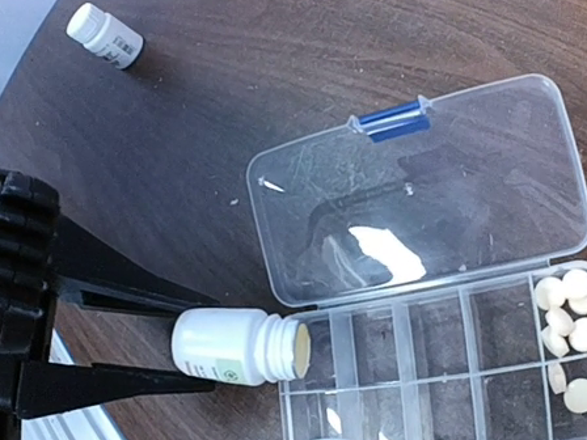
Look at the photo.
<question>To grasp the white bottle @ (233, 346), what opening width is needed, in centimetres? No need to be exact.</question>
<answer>3 cm.</answer>
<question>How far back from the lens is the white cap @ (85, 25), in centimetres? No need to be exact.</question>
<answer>26 cm.</answer>
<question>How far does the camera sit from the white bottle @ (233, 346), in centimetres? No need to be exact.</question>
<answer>15 cm.</answer>
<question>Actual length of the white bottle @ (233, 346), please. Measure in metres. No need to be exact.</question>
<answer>0.05 m.</answer>
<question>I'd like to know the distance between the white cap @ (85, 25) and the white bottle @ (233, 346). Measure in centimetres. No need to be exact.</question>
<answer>27 cm.</answer>
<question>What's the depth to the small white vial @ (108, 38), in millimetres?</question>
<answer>282 mm.</answer>
